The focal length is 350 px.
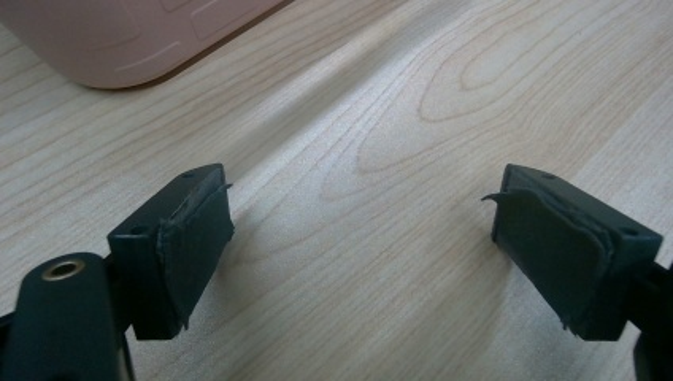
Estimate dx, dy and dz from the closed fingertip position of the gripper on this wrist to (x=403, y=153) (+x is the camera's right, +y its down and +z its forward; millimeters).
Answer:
(13, -15, 6)

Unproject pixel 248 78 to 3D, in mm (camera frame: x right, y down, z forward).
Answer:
(-33, -42, 129)

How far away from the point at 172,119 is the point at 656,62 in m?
0.185

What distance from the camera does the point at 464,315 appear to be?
0.098 metres

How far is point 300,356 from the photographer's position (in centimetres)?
9.4

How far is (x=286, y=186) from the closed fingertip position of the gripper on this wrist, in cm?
2.6

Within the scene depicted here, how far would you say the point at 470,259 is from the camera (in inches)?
4.06

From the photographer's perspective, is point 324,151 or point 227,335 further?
point 324,151

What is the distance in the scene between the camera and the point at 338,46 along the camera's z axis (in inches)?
5.35

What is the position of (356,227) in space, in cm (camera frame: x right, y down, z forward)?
(0.6, 1.1, 10.7)

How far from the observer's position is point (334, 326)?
9.6 centimetres

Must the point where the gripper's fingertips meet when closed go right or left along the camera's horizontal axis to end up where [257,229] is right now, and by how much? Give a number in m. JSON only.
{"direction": "left", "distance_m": 0.034}

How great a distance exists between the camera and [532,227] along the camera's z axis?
81 millimetres

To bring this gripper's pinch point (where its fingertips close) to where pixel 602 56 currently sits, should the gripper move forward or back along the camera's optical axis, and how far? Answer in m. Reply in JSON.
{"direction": "forward", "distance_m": 0.024}

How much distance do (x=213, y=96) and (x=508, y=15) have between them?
0.410 feet

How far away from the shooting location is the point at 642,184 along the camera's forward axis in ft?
0.372

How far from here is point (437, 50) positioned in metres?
0.136

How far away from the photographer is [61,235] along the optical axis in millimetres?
106

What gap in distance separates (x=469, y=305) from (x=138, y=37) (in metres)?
0.129

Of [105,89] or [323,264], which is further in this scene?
[105,89]

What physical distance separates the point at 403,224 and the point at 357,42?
0.252ft

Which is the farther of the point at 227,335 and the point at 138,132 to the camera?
the point at 138,132

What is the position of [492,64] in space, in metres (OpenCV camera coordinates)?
(0.061, -0.049, 0.133)

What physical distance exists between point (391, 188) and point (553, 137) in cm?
6.2
